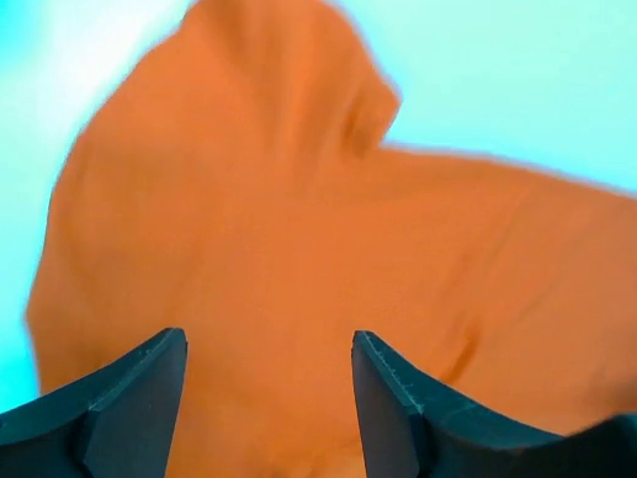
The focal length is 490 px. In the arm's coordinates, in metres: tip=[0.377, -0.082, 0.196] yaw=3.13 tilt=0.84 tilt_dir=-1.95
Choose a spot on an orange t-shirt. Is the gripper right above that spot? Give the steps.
Orange t-shirt: pixel (234, 206)
Where the gripper would land: (174, 280)
Error right in the image: about 0.041 m
Error up in the image: about 0.049 m
Image right, in the arm's axes = (cos(yaw), sin(yaw)) = (cos(3.13), sin(3.13)) = (-1.000, 0.012)
Image up, in the arm's axes = (-sin(yaw), cos(yaw)) = (-0.012, -1.000)
Move = error right * image right + error up * image up = 0.041 * (-1.000, 0.012) + 0.049 * (-0.012, -1.000) = (-0.042, -0.049) m
Target = tip + move = (0.377, -0.082) + (-0.042, -0.049) = (0.335, -0.131) m
Distance to move = sqrt((-0.042)^2 + (-0.049)^2) = 0.065 m
Lined up (within 0.02 m)? 0.065 >= 0.02, so no
